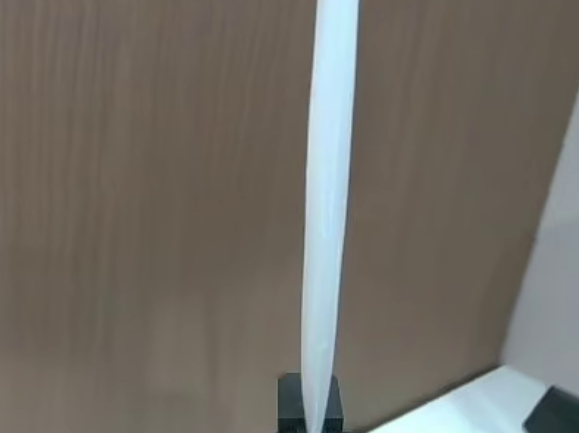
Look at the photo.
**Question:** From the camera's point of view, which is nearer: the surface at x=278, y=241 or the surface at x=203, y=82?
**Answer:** The surface at x=203, y=82.

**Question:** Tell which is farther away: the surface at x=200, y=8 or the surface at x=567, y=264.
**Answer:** The surface at x=567, y=264.

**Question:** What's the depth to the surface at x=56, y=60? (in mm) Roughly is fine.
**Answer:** 268 mm.

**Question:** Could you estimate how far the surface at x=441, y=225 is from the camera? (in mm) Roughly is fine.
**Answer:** 542 mm.

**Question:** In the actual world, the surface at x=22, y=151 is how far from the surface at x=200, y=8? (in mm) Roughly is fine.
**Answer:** 118 mm.

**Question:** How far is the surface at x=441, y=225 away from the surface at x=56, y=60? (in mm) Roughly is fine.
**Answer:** 378 mm.

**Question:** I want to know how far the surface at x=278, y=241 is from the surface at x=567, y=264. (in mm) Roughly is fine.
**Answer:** 440 mm.

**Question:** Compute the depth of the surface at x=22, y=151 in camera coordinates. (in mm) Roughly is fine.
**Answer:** 267 mm.

